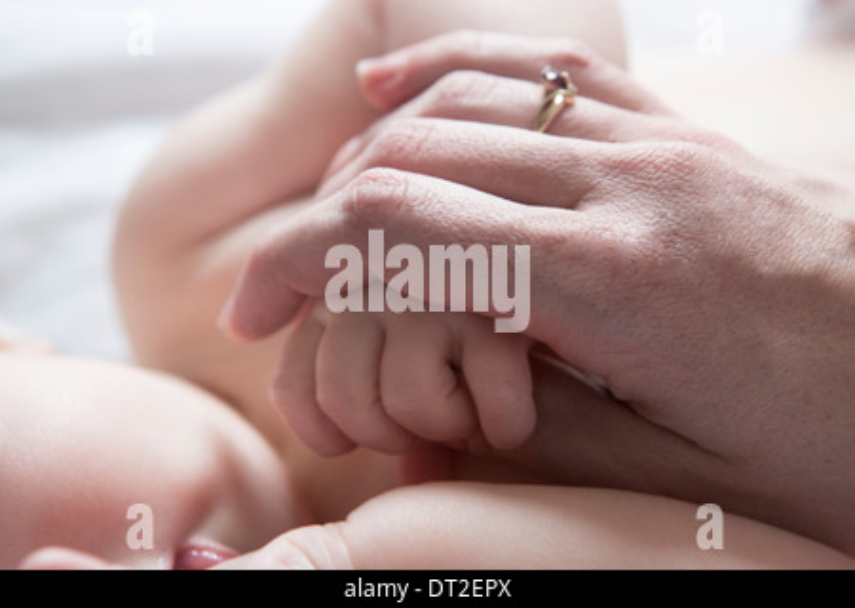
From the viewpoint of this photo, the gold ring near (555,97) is 28 centimeters away.
